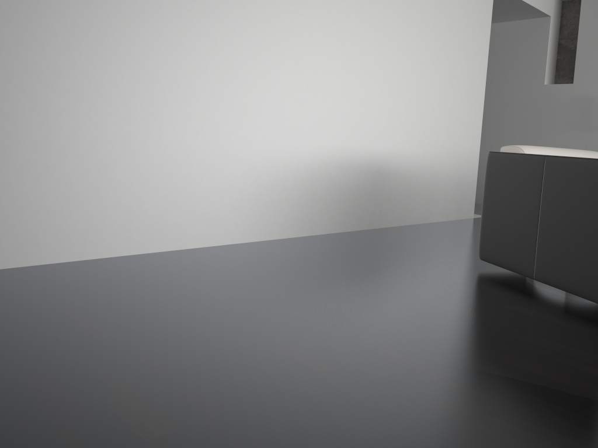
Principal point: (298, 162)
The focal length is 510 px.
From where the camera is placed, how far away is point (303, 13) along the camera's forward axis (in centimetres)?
327

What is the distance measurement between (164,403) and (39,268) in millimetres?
1319

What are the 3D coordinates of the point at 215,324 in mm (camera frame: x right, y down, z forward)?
(-285, 552, 1747)

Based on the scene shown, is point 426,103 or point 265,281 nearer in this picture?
point 265,281

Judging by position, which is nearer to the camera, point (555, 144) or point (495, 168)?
point (495, 168)

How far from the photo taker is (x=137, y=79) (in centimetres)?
255

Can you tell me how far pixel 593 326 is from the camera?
201 centimetres

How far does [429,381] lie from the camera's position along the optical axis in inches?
56.7

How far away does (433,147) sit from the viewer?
175 inches

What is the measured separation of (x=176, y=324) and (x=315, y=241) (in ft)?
5.49

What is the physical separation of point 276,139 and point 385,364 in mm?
1879

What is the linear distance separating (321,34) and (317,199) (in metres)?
1.10

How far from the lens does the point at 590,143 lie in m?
5.58

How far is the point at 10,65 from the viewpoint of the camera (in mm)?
2160

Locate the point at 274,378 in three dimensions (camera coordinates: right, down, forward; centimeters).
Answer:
(-7, 58, 139)

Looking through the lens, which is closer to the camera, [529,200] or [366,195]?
[529,200]

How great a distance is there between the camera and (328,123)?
3515 mm

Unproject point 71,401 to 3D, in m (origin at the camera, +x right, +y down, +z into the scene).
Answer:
(-0.53, 0.56, 1.20)

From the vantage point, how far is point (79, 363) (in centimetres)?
139

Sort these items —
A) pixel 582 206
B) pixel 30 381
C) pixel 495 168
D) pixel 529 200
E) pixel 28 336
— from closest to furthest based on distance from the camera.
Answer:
pixel 30 381 → pixel 28 336 → pixel 582 206 → pixel 529 200 → pixel 495 168

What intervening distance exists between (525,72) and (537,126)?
67 cm

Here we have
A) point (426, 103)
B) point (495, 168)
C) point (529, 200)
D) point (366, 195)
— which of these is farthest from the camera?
point (426, 103)

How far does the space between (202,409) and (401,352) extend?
0.69m
